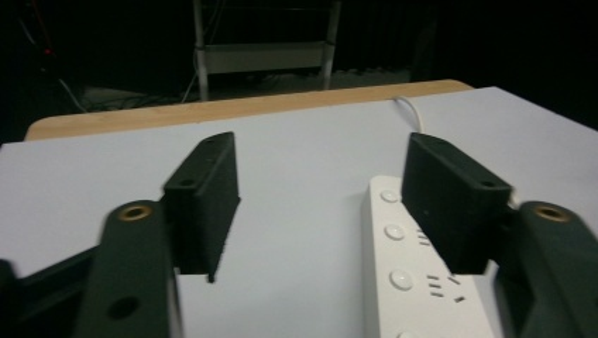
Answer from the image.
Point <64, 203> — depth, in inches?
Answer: 10.7
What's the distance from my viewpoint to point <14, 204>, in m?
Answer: 0.267
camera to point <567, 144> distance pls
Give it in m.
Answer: 0.453
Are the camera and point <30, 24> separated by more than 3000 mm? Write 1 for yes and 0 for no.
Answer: 0
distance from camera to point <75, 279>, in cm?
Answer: 6.5
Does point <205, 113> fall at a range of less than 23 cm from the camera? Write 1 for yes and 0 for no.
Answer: 0
